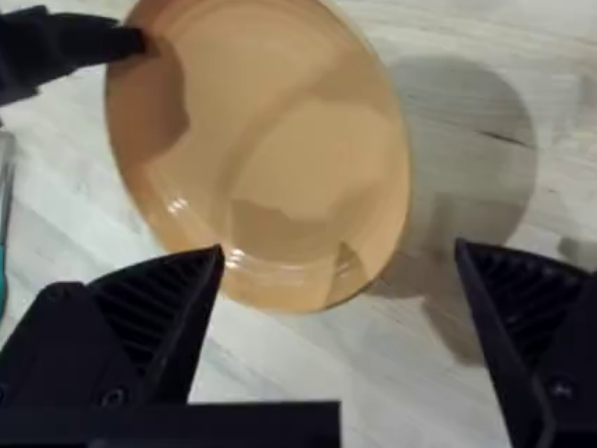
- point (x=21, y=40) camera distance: 9 inches
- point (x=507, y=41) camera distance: 12 inches
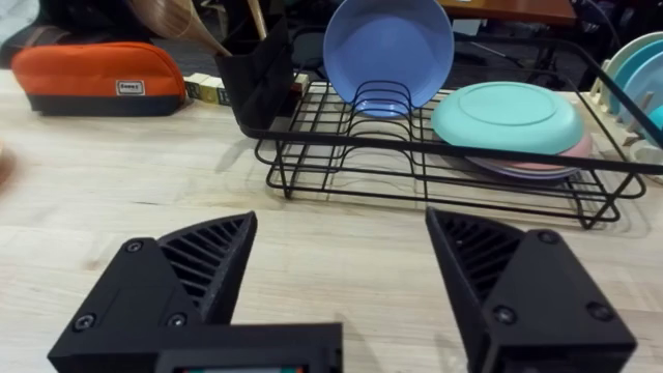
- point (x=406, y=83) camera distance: 21 inches
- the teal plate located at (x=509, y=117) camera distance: 17 inches
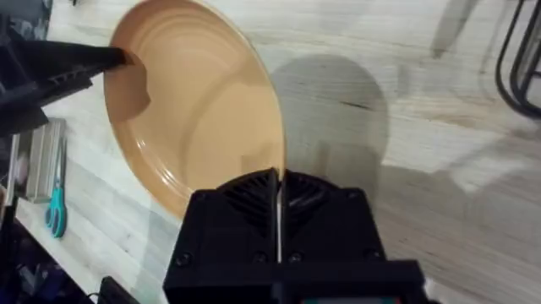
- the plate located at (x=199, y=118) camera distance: 9 inches
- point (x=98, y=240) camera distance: 23 inches
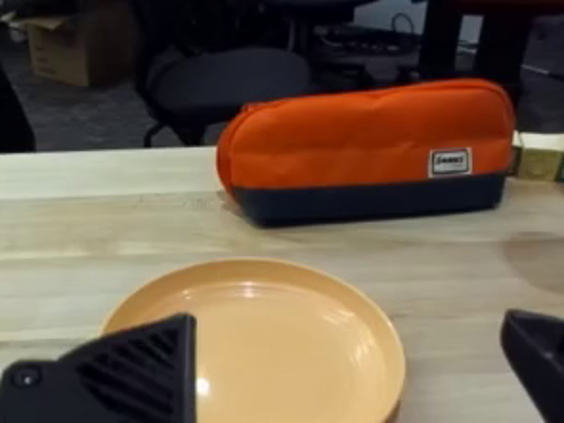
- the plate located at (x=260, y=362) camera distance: 17 inches
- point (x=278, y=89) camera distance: 74 inches
